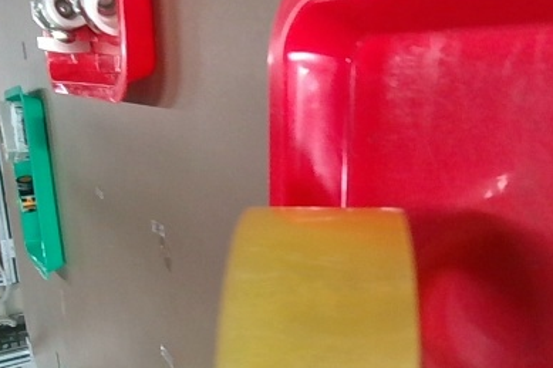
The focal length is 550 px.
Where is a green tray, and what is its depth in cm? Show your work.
Location: (37, 195)
Endpoints: (22, 90), (48, 277)
Apparent size = √((48 - 22)² + (277 - 90)²) = 189 px
Real size ≈ 31.8 cm
Distance = focal length × real size / apparent size = 550 × 31.8 / 189 = 92.5 cm
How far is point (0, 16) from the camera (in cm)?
116.9
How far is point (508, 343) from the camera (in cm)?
19.4
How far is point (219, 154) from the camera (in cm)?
37.1
